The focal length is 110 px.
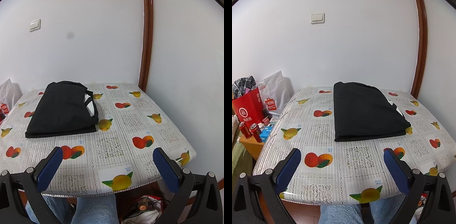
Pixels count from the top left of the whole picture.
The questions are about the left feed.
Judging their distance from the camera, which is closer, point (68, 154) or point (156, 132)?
point (68, 154)

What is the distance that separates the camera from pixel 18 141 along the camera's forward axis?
0.28m

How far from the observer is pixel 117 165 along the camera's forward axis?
0.29m

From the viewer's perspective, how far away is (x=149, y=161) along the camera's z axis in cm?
29.7

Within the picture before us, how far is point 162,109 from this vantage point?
633mm

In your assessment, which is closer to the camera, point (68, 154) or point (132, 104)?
point (68, 154)

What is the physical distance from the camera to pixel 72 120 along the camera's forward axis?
0.35m

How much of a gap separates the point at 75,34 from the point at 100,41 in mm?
180

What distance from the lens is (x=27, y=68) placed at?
1.746ft

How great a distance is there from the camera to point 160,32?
1.623ft

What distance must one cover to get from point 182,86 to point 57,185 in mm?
642

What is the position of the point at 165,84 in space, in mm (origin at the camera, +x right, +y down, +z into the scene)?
(328, -173, 576)

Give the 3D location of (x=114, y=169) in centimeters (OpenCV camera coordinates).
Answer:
(0.8, 16.6, 27.6)

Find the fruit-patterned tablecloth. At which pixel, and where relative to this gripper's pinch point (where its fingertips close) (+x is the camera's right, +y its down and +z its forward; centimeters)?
[109, 148], offset (-0.5, 7.7, 20.8)

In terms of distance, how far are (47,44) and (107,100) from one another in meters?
0.55

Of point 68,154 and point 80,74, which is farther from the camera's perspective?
point 80,74

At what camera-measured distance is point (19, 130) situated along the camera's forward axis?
321 mm

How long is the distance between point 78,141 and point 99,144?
72 millimetres
